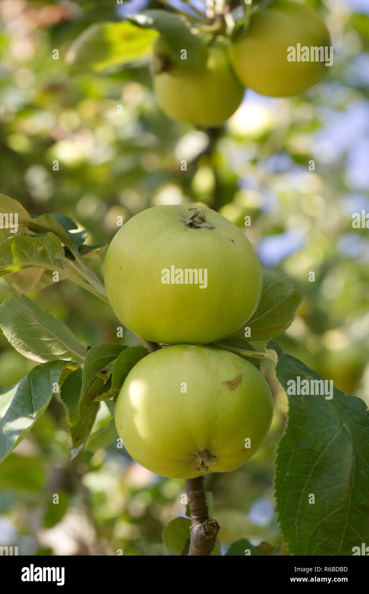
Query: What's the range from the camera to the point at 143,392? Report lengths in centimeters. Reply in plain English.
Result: 36.7 centimeters, roughly.
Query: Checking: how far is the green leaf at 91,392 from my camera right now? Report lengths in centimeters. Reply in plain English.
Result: I'd say 40.1 centimeters.
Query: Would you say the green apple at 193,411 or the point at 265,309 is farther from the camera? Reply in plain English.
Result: The point at 265,309 lies farther out.
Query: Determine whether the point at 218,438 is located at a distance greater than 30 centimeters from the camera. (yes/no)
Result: yes
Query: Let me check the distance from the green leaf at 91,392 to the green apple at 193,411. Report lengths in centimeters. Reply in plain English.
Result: Approximately 6.2 centimeters.
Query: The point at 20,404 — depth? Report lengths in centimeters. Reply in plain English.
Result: Roughly 38.8 centimeters from the viewpoint.
